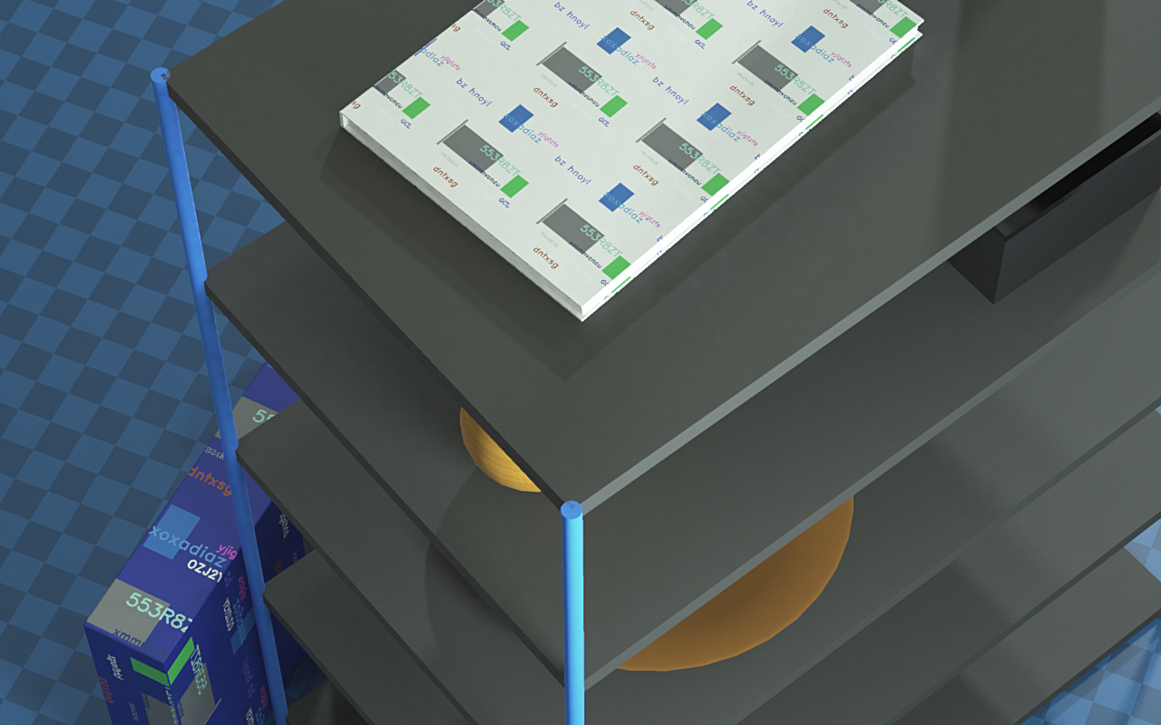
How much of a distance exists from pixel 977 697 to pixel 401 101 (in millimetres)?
706

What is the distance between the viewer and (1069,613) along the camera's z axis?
1909 millimetres

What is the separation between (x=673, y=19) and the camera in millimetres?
1360

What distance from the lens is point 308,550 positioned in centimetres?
183.0

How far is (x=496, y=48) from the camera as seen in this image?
4.433ft

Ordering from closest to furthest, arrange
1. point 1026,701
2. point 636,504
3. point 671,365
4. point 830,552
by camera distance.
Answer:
point 671,365 → point 636,504 → point 830,552 → point 1026,701

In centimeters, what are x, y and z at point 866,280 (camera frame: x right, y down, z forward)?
(12.0, -3.5, 129.5)

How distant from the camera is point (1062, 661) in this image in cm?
189.1

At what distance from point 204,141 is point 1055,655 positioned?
687 mm

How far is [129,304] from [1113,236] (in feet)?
2.594

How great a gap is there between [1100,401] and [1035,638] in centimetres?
31.0

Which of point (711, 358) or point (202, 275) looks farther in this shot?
point (202, 275)

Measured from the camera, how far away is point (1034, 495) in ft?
5.257

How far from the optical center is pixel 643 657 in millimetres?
1525

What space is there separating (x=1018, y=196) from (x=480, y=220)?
0.231 m

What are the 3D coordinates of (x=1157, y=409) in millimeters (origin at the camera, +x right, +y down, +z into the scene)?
(376, 30, 2005)

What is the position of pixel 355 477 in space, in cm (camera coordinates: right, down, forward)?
(-11.8, 6.0, 160.5)

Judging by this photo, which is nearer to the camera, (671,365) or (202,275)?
(671,365)

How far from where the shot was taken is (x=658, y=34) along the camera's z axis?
1.355m

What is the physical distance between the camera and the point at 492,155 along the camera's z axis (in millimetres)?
1319

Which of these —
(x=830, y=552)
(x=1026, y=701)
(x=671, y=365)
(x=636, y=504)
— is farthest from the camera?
(x=1026, y=701)

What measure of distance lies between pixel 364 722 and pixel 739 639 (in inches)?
16.09
